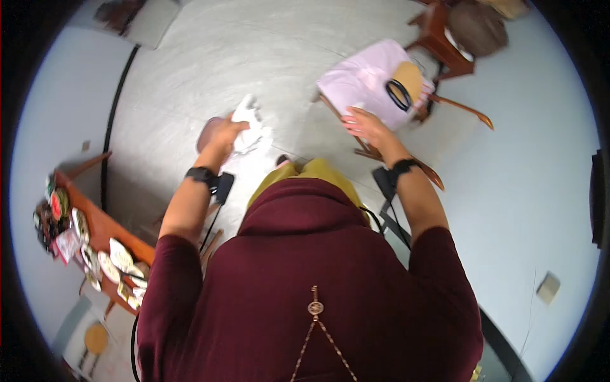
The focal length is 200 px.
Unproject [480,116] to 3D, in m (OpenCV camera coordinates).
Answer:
(0.755, -0.363, 0.540)

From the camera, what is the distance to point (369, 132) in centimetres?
45.2

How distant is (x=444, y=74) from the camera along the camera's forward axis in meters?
0.96

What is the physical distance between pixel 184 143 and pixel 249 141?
1.09 meters

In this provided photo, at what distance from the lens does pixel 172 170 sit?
1.27 meters

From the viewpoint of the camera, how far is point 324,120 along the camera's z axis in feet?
3.97

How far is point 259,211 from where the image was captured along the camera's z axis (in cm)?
34.0

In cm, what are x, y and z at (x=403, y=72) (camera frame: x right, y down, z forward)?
(41.0, -54.3, 63.3)

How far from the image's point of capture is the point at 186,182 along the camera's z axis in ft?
1.09

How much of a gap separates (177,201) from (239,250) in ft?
0.56

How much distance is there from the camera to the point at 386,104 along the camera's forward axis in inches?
30.44

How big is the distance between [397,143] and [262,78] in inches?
42.89

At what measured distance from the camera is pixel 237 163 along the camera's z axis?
125.2cm

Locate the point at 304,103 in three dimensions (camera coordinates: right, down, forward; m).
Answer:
(-0.024, -0.622, 1.165)

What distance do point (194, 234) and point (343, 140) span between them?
1166 millimetres

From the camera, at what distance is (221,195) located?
385 millimetres
